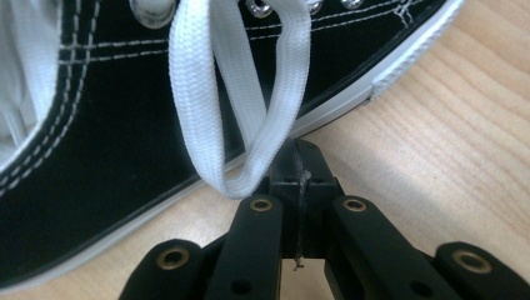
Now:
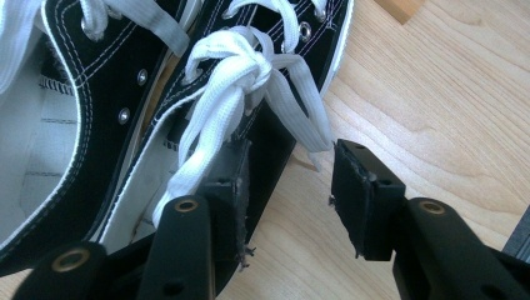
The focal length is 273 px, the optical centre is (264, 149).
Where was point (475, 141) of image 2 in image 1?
out of view
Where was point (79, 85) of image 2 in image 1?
moved
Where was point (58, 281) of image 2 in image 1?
on the gripper
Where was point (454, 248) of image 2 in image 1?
on the gripper
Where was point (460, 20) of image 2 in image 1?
out of view
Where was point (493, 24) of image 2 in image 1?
out of view
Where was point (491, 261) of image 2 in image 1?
on the gripper
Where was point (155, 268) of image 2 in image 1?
on the gripper
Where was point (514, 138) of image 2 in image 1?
out of view
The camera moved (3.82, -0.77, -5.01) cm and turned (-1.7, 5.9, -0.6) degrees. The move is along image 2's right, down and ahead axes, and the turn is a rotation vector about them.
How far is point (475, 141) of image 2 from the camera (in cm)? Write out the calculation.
Match in image 1: out of view, so can't triangulate
Estimated depth ≈ 20.0 cm
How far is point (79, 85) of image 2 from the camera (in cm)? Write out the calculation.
Match in image 1: it moved, so can't triangulate
Estimated depth ≈ 10.1 cm
